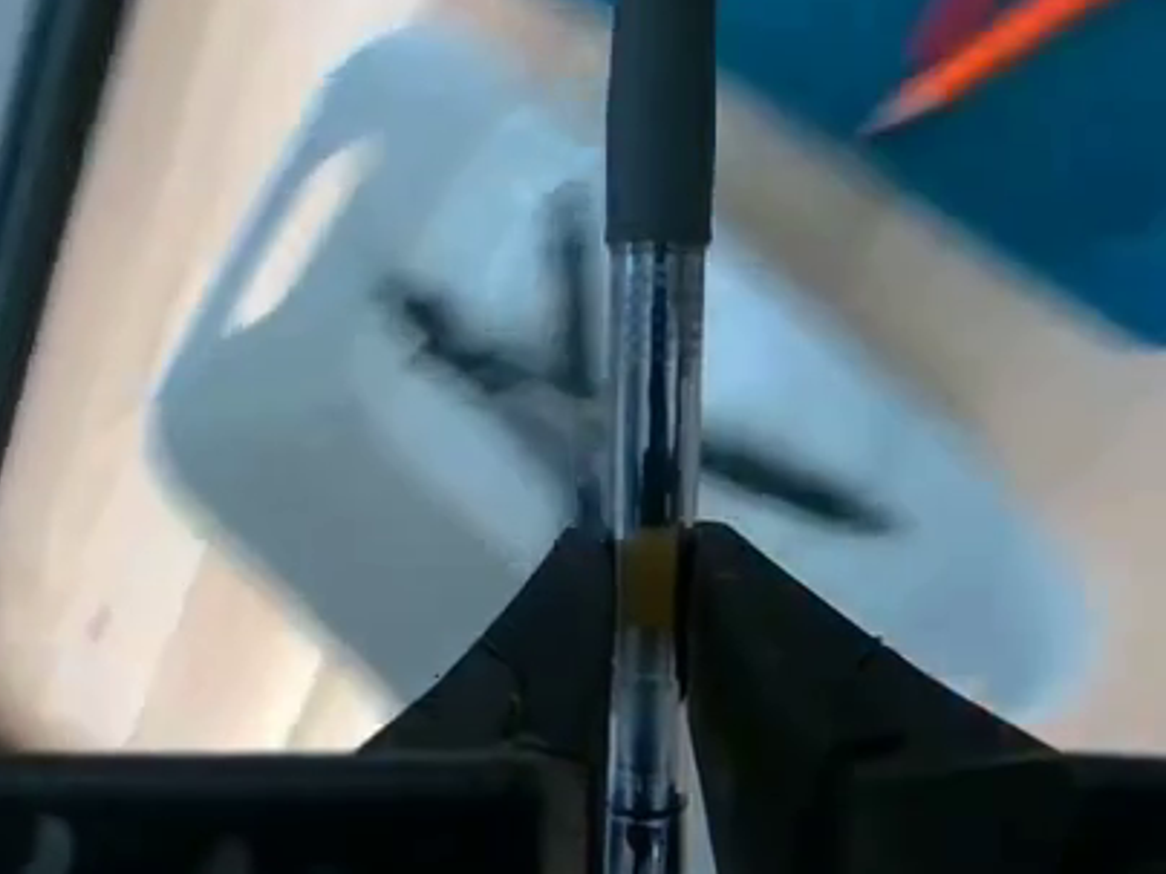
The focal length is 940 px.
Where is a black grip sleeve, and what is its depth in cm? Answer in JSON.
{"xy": [662, 62], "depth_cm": 9.5}
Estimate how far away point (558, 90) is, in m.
0.27
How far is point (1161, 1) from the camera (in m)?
0.21
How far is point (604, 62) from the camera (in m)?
0.26
